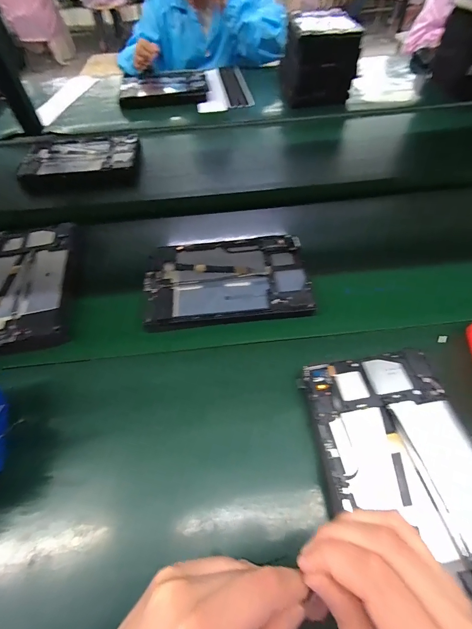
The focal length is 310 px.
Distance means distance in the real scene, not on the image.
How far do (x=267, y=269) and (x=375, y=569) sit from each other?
375 mm

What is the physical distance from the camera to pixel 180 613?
0.134 m

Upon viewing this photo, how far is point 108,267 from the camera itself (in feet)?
1.903

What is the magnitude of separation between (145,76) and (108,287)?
2.357 feet

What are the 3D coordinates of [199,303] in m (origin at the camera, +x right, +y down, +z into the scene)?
(-0.050, -0.015, 0.436)

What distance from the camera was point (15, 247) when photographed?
53.4 centimetres

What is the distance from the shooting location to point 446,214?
2.500ft

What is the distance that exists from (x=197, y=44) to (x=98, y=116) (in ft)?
1.509

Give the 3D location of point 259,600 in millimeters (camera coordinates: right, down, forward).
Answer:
(11, 130, 141)

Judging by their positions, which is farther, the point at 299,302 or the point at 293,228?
the point at 293,228

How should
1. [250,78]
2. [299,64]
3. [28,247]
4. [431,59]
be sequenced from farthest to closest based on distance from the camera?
[250,78] > [431,59] > [299,64] > [28,247]

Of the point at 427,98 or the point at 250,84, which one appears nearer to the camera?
the point at 427,98

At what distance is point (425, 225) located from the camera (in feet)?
2.584

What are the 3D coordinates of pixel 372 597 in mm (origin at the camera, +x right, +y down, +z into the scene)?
(59, 123, 135)

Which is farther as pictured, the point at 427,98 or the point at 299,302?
the point at 427,98

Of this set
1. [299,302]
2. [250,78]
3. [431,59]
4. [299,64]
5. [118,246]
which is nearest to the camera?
[299,302]

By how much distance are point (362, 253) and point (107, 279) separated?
666 mm

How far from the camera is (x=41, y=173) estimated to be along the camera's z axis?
2.233 feet

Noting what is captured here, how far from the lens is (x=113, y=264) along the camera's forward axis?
589 mm

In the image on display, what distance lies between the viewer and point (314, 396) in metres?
0.347

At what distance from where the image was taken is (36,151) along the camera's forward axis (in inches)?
28.11

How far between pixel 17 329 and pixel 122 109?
745mm

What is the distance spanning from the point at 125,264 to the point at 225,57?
2.839 ft
